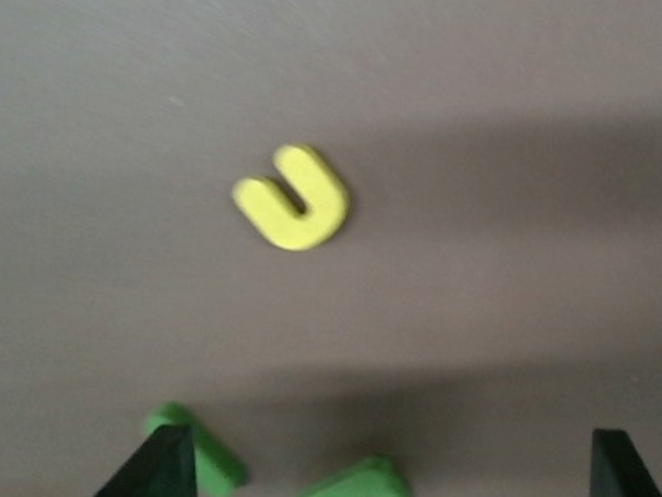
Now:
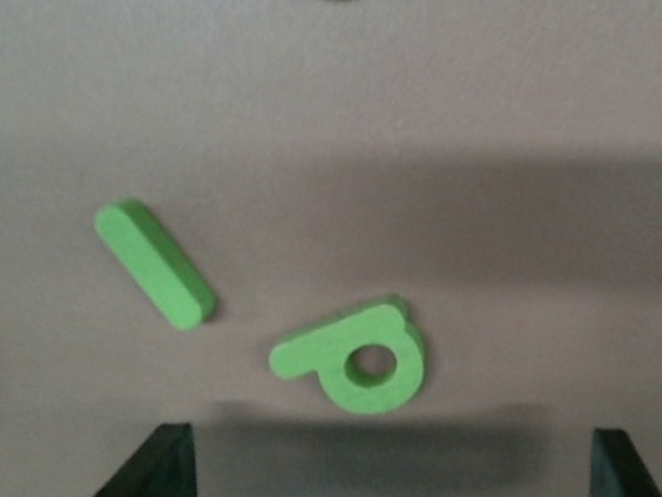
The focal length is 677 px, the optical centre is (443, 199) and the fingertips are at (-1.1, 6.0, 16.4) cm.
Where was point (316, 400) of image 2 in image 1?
out of view
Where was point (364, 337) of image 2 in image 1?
[358, 494]
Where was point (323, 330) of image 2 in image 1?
[326, 490]
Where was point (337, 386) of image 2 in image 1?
out of view
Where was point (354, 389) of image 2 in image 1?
out of view
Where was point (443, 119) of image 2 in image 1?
[402, 329]
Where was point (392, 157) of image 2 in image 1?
[366, 359]
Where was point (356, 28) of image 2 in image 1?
[326, 268]
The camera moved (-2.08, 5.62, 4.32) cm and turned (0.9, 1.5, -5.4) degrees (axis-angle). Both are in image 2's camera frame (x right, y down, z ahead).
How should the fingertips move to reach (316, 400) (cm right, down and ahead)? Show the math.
Match in image 1: out of view, so can't triangulate
Depth by eye ~ 16.1 cm
Right of the camera = (x - centre x) * depth / focal length = (316 - 443) * 16.1 / 677 = -3.0 cm
Down from the camera = (y - centre y) * depth / focal length = (400 - 199) * 16.1 / 677 = 4.8 cm
Offset = (right, down, depth) - fingertips = (-3.0, 4.8, 16.1) - (-1.1, 6.0, 16.4) = (-1.9, -1.2, -0.3) cm
Between the fingers? maybe
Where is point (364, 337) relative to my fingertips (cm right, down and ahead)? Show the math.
Match in image 1: (358, 494)
Lens distortion: small
Without the rotation = (358, 494) rotated by (-0.9, -1.5, 5.4) degrees = (311, 498)
Disparity in y = 498 - 337 = 161 px
Pixels from centre = 498 - 199 = 299 px
Depth = (focal length * move down - pixels from centre * move ahead) / disparity = (677 * 5.62 - 299 * 4.32) / 161 = (3804.74 - 1291.68) / 161 = 2513.06 / 161 = 15.6 cm
Right of the camera = (x - centre x) * depth / focal length = (364 - 443) * 15.6 / 677 = -1.8 cm
Down from the camera = (y - centre y) * depth / focal length = (337 - 199) * 15.6 / 677 = 3.2 cm
Offset = (right, down, depth) - fingertips = (-1.8, 3.2, 15.6) - (-1.1, 6.0, 16.4) = (-0.7, -2.8, -0.8) cm
Between the fingers? no
